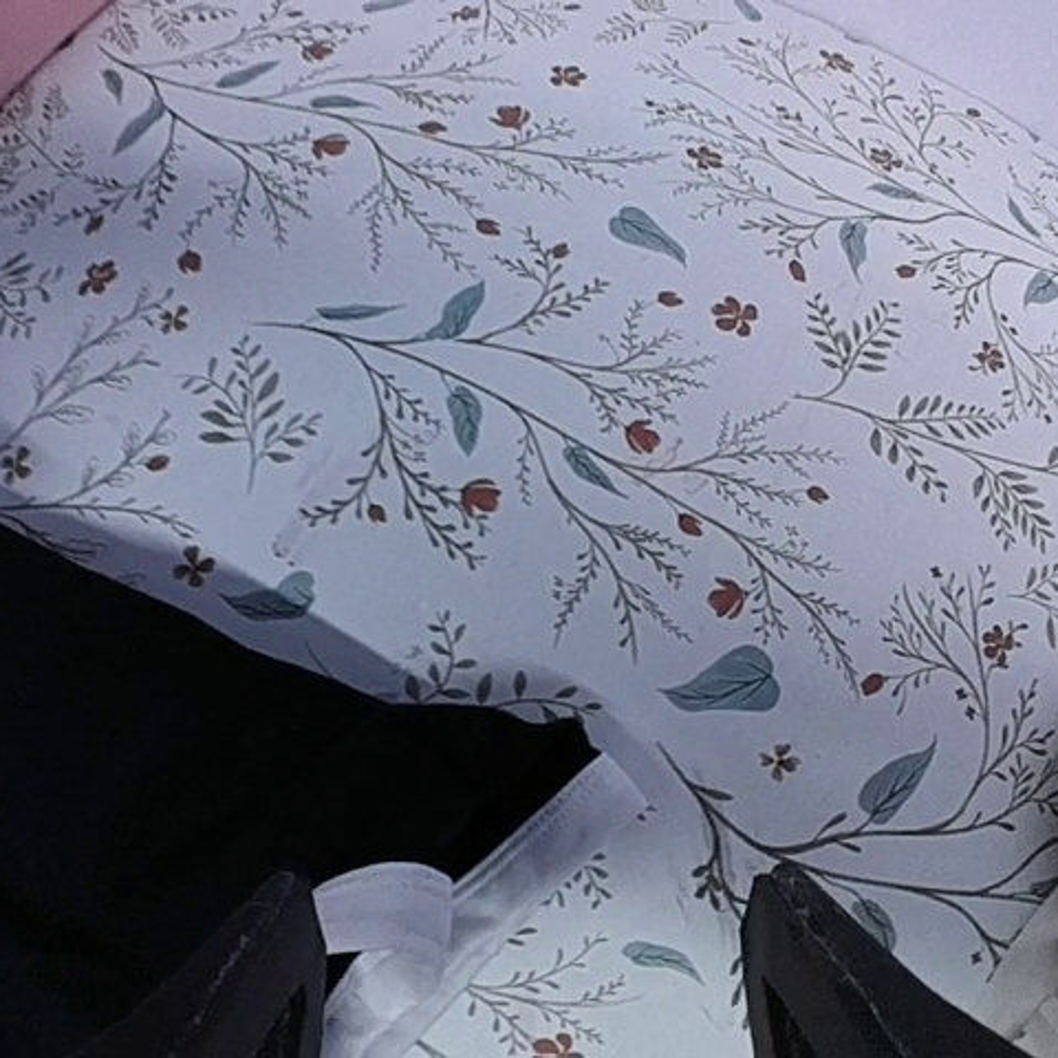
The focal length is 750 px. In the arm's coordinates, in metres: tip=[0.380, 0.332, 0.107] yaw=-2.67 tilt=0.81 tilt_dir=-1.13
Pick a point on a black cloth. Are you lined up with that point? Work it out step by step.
Black cloth: at (67, 776)
Going straight down, the gripper lands at: (520, 860)
Offset right in the picture ≈ -0.127 m
Offset up in the picture ≈ 0.014 m
Picture right, in the arm's axes = (cos(yaw), sin(yaw)) = (cos(-2.67), sin(-2.67)) = (-0.891, -0.454)
Picture up, in the arm's axes = (-sin(yaw), cos(yaw)) = (0.454, -0.891)
Move = offset right × picture right + offset up × picture up = -0.127 × (-0.891, -0.454) + 0.014 × (0.454, -0.891) = (0.120, 0.045) m
Goal = tip + move = (0.380, 0.332) + (0.120, 0.045) = (0.500, 0.377) m
Distance to move = √(0.120² + 0.045²) = 0.128 m
Lined up (within 0.02 m)? 0.128 ≥ 0.02, so no
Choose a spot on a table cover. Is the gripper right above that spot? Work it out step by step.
Table cover: at (655, 364)
Going straight down, the gripper lands at: (520, 860)
Offset right in the picture ≈ 0.046 m
Offset up in the picture ≈ 0.148 m
Picture right, in the arm's axes = (cos(yaw), sin(yaw)) = (cos(-2.67), sin(-2.67)) = (-0.891, -0.454)
Picture up, in the arm's axes = (-sin(yaw), cos(yaw)) = (0.454, -0.891)
Move = offset right × picture right + offset up × picture up = 0.046 × (-0.891, -0.454) + 0.148 × (0.454, -0.891) = (0.026, -0.153) m
Goal = tip + move = (0.380, 0.332) + (0.026, -0.153) = (0.406, 0.179) m
Distance to move = √(0.026² + (-0.153)²) = 0.155 m
Lined up (within 0.02 m)? 0.155 ≥ 0.02, so no
